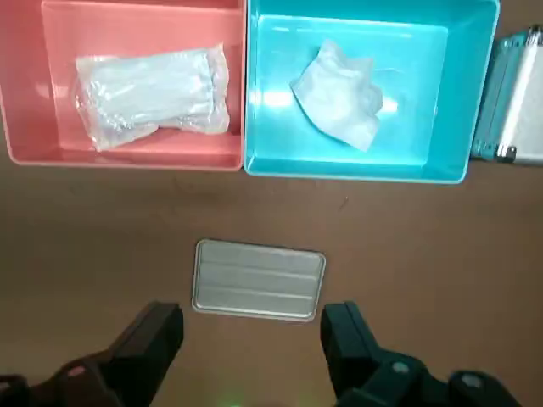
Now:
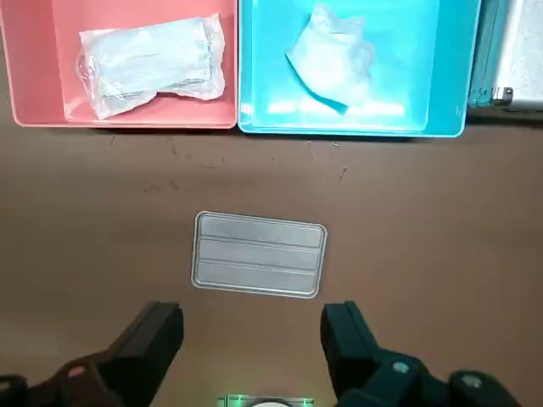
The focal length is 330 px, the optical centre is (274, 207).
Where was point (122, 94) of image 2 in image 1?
[122, 126]
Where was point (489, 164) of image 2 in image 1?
[484, 198]
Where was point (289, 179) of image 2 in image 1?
[291, 210]
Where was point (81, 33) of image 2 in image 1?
[76, 60]
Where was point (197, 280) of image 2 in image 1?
[197, 304]
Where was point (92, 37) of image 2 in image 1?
[89, 65]
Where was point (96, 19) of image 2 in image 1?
[92, 43]
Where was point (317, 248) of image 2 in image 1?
[316, 274]
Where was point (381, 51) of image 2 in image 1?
[387, 86]
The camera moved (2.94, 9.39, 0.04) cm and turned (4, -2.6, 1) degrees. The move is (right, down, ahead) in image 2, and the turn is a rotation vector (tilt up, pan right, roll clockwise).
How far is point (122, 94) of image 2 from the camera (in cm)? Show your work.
In image 1: (122, 126)
Lens distortion: small
Corrected for the turn = (122, 126) rotated by (-4, 2.6, -1) degrees = (141, 154)
Disparity in y = 154 − 94 = 60 px
Pixels from centre = 154 − 207 = -53 px
Depth = (focal length × move down − pixels from centre × move ahead) / disparity = (330 × 9.39 − (-53) × 0.04) / 60 = (3098.7 − (-2.12)) / 60 = 3100.82 / 60 = 51.7 cm
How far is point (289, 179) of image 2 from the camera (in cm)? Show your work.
In image 1: (291, 210)
Lens distortion: small
Corrected for the turn = (291, 210) rotated by (-4, 2.6, -1) degrees = (306, 233)
Disparity in y = 233 − 179 = 54 px
Pixels from centre = 233 − 207 = 26 px
Depth = (focal length × move down − pixels from centre × move ahead) / disparity = (330 × 9.39 − 26 × 0.04) / 54 = (3098.7 − 1.04) / 54 = 3097.66 / 54 = 57.4 cm
